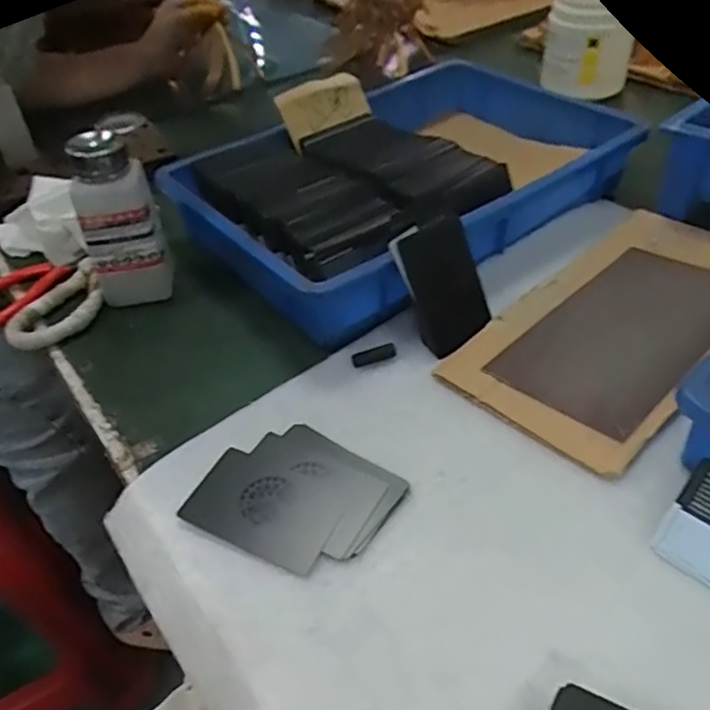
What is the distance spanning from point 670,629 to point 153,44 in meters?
0.698

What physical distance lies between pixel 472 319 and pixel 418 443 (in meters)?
0.108

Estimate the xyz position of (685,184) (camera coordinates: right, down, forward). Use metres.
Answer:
(0.262, -0.135, 0.504)

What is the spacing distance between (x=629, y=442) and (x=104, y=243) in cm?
37.2

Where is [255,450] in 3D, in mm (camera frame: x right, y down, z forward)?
(-60, 58, 385)

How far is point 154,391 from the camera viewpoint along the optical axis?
0.422m

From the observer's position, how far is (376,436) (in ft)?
1.286

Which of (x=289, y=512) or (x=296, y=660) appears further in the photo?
(x=289, y=512)

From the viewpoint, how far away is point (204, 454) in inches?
15.08

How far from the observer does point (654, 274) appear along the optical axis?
1.562 feet

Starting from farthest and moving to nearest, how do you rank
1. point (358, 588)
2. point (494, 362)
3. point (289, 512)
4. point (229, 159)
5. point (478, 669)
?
point (229, 159) > point (494, 362) > point (289, 512) > point (358, 588) > point (478, 669)

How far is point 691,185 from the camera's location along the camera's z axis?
1.651 ft

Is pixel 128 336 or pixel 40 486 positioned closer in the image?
pixel 128 336

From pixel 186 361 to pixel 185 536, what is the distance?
5.08 inches

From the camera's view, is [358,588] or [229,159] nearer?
[358,588]

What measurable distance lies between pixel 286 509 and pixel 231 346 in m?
0.136

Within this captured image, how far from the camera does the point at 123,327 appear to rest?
0.485 m

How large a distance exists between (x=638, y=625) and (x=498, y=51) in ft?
2.595

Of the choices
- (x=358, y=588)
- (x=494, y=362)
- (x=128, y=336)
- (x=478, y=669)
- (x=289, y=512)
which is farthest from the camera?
(x=128, y=336)

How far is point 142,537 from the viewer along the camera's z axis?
355mm

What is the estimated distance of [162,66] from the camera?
0.714 m

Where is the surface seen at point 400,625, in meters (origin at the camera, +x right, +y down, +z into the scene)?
(0.022, 0.128, 0.302)

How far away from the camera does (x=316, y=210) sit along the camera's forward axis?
0.477 m
